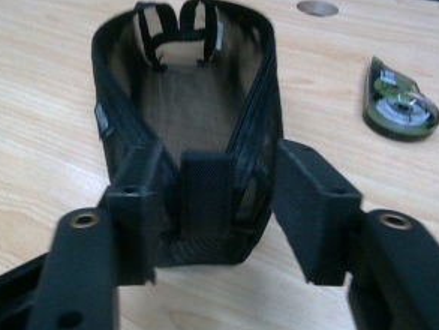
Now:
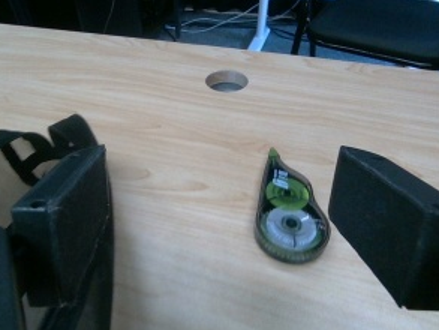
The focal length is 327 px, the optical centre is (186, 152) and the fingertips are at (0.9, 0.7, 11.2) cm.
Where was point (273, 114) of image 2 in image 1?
[367, 36]
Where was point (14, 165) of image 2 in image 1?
[144, 40]
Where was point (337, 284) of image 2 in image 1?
out of view
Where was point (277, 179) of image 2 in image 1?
[384, 77]
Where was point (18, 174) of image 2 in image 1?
[145, 51]
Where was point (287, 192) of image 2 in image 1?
[395, 87]
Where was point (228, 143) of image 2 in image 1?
[327, 53]
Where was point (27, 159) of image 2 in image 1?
[154, 38]
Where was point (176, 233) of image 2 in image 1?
[289, 111]
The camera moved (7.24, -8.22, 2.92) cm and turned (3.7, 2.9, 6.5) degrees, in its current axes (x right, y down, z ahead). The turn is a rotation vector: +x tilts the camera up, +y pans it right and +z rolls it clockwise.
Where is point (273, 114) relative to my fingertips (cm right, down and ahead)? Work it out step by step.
Same point in image 1: (367, 36)
Lens distortion: small
Corrected for the turn = (367, 36) rotated by (-3.7, -2.9, -6.5) degrees = (330, 44)
Shift in y = 44 − 114 = -70 px
Pixels from centre = 44 − 152 = -108 px
Depth = (focal length × move down − pixels from centre × move ahead) / shift = (327 × (-8.22) − (-108) × 2.92) / (-70) = (-2687.94 − (-315.36)) / (-70) = -2372.58 / (-70) = 33.9 cm
Right of the camera = (x − centre x) × depth / focal length = (273 − 186) × 33.9 / 327 = 9.0 cm
Down from the camera = (y − centre y) × depth / focal length = (114 − 152) × 33.9 / 327 = -3.9 cm
From the fingertips = (right, down, depth) − fingertips = (9.0, -3.9, 33.9) − (0.9, 0.7, 11.2) = (8.1, -4.6, 22.7) cm
Between the fingers? no
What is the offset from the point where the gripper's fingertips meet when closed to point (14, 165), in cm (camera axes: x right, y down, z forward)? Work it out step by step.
Same point in image 1: (144, 40)
Lens distortion: small
Corrected for the turn = (144, 40) rotated by (-3.7, -2.9, -6.5) degrees = (117, 69)
Shift in x = 117 − 14 = 103 px
Pixels from centre = 117 − 186 = -69 px
Depth = (focal length × move right − pixels from centre × move ahead) / shift = (327 × 7.24 − (-69) × 2.92) / 103 = (2367.48 − (-201.48)) / 103 = 2568.96 / 103 = 24.9 cm
Right of the camera = (x − centre x) × depth / focal length = (14 − 186) × 24.9 / 327 = -13.1 cm
Down from the camera = (y − centre y) × depth / focal length = (165 − 152) × 24.9 / 327 = 1.0 cm
From the fingertips = (right, down, depth) − fingertips = (-13.1, 1.0, 24.9) − (0.9, 0.7, 11.2) = (-14.0, 0.3, 13.7) cm
Between the fingers? no
